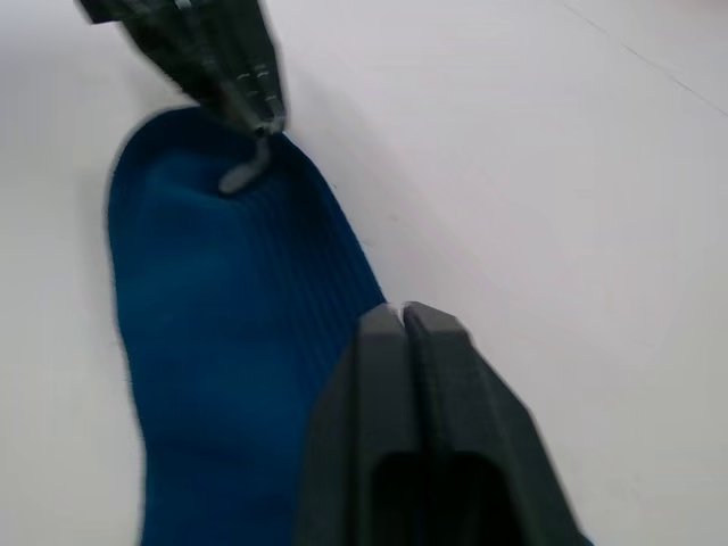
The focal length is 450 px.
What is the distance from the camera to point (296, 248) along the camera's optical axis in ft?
0.476

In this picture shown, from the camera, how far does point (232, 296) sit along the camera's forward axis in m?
0.131

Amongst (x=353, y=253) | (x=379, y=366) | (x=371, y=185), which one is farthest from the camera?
(x=371, y=185)

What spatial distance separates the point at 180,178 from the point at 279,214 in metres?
0.039

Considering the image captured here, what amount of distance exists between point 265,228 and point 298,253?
15mm

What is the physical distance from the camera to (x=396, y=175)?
0.636 feet

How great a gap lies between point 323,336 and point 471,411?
2.69 inches

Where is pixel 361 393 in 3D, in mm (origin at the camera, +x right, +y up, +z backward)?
(0, -17, -63)

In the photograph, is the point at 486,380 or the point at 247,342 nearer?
the point at 486,380

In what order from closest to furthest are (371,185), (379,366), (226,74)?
1. (379,366)
2. (226,74)
3. (371,185)

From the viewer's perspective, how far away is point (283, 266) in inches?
5.51

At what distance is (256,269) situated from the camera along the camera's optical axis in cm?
13.8

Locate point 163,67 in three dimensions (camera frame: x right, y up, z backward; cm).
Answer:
(-5.7, 5.7, -12.5)

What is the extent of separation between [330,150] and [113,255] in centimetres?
10.0

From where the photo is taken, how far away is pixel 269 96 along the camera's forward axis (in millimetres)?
116

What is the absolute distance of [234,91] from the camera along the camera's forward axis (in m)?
0.116

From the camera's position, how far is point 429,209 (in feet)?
0.594

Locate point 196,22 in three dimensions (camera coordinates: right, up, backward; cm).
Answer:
(-4.4, 6.4, -11.4)

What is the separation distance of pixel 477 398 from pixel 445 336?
0.043ft

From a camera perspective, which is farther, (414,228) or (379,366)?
(414,228)

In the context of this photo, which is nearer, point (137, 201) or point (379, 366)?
point (379, 366)

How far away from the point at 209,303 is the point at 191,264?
0.054 feet

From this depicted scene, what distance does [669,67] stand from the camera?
27.8 centimetres
